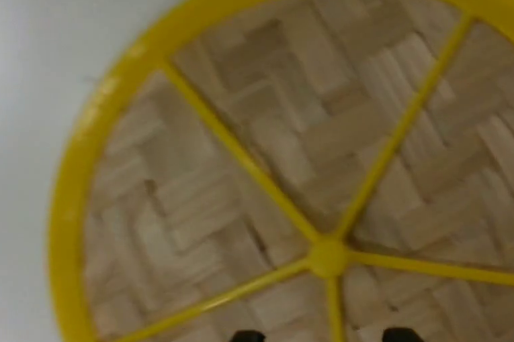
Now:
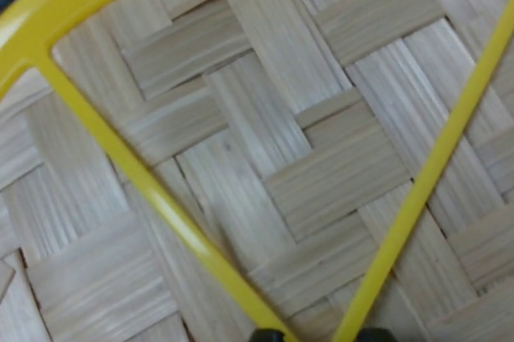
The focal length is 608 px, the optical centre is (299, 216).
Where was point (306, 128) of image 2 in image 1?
moved
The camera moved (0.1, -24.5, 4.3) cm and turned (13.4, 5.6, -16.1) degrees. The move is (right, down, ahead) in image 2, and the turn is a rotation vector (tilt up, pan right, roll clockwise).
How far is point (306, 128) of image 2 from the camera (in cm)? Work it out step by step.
In image 1: it moved, so can't triangulate
Estimated depth ≈ 11.6 cm
